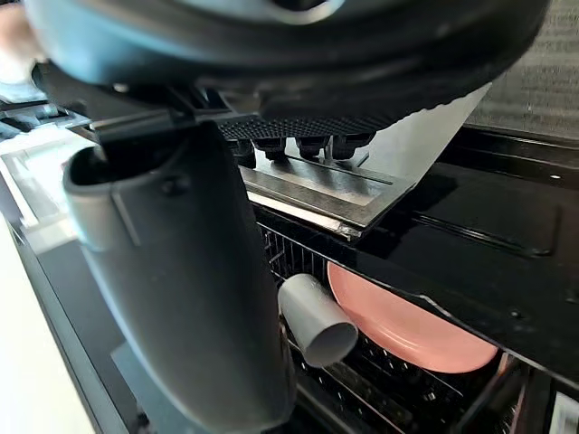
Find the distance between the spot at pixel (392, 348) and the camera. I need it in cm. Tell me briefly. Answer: From where the picture was taken, the spot at pixel (392, 348) is about 32.4 cm away.
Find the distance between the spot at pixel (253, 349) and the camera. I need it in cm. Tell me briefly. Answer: From where the picture was taken, the spot at pixel (253, 349) is about 6.7 cm away.
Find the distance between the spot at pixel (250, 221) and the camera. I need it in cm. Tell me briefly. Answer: From where the picture was taken, the spot at pixel (250, 221) is about 6.5 cm away.
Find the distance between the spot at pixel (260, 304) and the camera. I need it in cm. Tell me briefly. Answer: From where the picture was taken, the spot at pixel (260, 304) is about 6.7 cm away.
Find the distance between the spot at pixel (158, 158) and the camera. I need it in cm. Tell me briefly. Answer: From where the picture was taken, the spot at pixel (158, 158) is about 4.9 cm away.
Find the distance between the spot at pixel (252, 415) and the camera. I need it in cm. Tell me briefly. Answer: From where the picture was taken, the spot at pixel (252, 415) is about 7.4 cm away.
